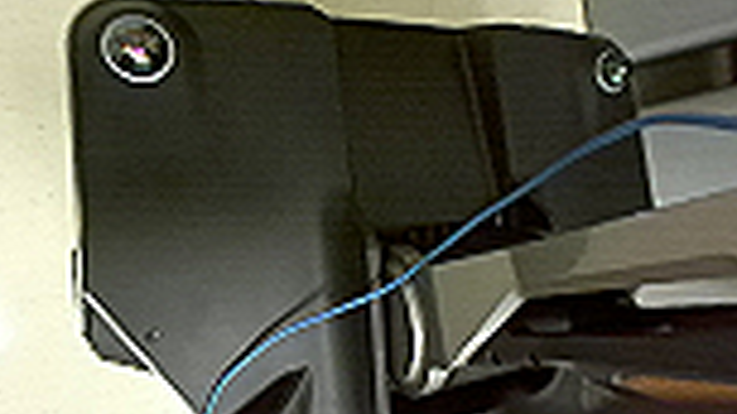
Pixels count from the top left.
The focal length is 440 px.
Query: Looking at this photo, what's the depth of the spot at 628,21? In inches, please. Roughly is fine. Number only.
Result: 33
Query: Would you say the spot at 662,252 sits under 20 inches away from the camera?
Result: yes
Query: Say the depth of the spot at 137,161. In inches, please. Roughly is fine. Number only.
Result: 14
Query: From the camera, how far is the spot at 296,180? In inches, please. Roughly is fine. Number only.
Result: 16
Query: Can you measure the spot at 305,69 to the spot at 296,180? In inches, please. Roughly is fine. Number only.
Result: 4
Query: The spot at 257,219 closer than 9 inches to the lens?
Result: no
